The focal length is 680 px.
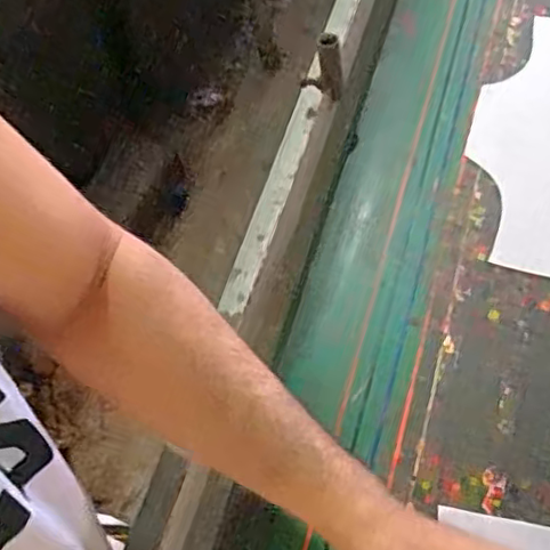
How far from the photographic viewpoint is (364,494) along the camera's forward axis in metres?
0.355

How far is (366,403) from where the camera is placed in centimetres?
50.4

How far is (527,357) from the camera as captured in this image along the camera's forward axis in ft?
1.660

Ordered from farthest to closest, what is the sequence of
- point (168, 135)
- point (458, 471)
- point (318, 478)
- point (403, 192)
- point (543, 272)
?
1. point (168, 135)
2. point (403, 192)
3. point (543, 272)
4. point (458, 471)
5. point (318, 478)

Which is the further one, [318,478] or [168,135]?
[168,135]

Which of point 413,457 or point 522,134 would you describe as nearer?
point 413,457

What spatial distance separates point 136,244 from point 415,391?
228 millimetres

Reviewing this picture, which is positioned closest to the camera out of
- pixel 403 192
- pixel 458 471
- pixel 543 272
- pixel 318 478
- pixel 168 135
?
pixel 318 478

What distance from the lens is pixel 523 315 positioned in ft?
1.712

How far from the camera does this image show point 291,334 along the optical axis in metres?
0.545

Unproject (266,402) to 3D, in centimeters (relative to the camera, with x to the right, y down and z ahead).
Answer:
(-0.4, 7.3, 38.7)

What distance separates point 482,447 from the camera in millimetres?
474

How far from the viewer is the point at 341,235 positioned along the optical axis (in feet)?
1.912

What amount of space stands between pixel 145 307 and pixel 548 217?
0.364m

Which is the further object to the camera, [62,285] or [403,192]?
[403,192]

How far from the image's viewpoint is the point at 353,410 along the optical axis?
50.3 cm

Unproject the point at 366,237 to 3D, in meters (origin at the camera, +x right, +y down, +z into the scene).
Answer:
(0.079, -0.031, 0.578)

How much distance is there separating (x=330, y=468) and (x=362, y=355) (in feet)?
0.552

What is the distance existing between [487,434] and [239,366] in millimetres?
203

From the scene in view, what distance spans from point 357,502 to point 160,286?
166 millimetres

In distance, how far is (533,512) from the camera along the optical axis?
445 mm

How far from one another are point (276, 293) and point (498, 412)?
0.201m

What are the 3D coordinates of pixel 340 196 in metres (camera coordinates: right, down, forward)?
(0.060, -0.069, 0.613)
